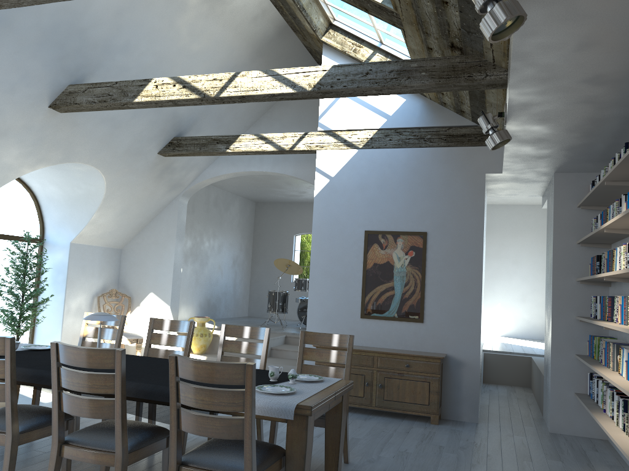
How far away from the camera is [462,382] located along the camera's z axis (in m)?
6.03

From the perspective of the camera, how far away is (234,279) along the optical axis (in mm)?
13137

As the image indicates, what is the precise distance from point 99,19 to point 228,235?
776cm

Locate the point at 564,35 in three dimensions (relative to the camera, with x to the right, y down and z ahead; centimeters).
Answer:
(131, -105, 285)

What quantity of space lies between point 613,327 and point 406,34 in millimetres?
2976

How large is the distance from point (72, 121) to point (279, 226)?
26.4 feet

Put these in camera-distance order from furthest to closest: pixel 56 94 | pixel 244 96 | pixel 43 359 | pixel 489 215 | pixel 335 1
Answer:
1. pixel 489 215
2. pixel 335 1
3. pixel 56 94
4. pixel 244 96
5. pixel 43 359

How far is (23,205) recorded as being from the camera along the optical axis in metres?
7.83

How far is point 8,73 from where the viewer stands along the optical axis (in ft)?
16.8

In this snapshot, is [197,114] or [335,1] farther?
[197,114]

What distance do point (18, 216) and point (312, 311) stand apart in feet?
14.7

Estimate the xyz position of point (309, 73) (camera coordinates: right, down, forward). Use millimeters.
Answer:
(-41, -1442, 4836)

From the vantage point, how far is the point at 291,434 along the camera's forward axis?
9.90 feet

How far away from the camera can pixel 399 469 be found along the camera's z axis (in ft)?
14.0

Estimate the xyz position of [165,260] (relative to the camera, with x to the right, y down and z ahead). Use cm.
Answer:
(-241, 40, 883)

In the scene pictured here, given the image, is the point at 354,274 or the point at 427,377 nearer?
the point at 427,377

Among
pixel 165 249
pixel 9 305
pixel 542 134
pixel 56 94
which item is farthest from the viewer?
pixel 165 249

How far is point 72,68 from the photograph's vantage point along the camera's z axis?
5.54m

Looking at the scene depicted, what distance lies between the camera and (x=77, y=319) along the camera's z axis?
26.8 feet

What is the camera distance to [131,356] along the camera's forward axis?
437 cm

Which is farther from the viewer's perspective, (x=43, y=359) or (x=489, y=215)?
(x=489, y=215)

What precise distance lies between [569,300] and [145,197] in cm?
599

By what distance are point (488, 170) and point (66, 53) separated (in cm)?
461
